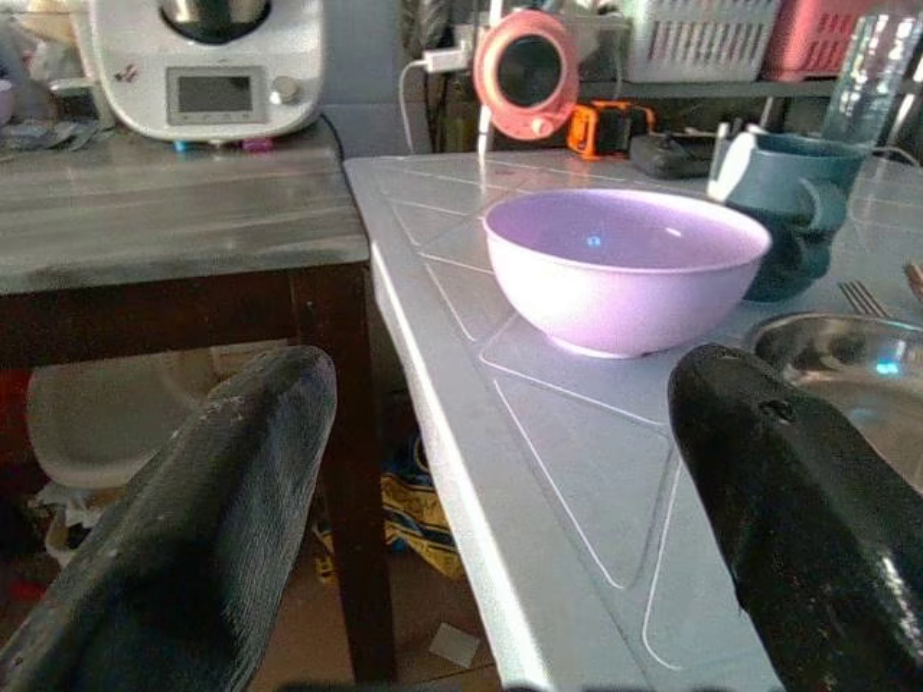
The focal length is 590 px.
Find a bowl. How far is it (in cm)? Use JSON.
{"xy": [620, 273], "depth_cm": 23.8}
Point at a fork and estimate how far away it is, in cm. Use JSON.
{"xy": [857, 294], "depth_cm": 37.8}
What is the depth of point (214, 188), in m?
0.593
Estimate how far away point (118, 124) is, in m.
0.866
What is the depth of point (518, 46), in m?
0.691
